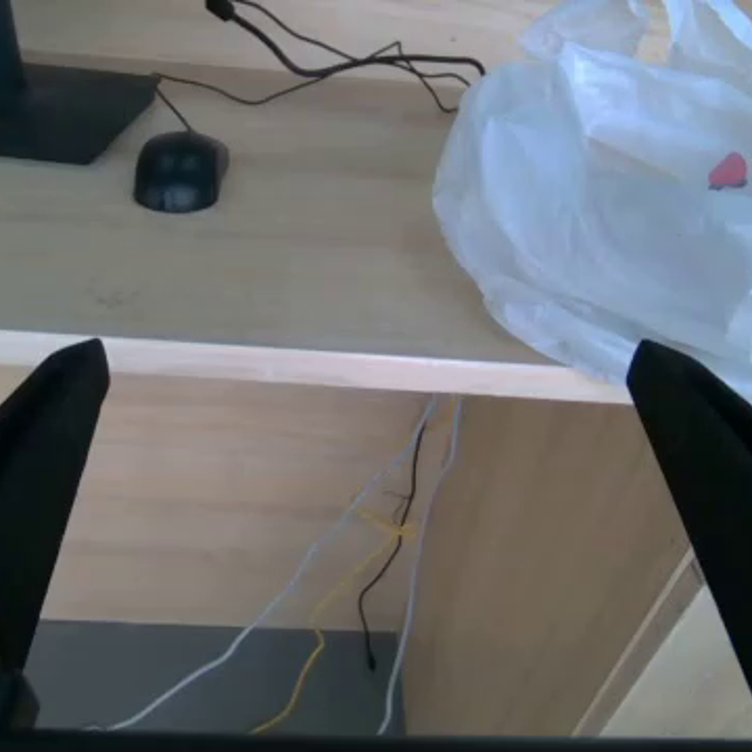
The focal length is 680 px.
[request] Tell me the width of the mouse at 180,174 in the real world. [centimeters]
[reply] I'd estimate 5.0 centimeters.
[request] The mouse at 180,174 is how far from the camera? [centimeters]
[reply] 39.0 centimeters or so.
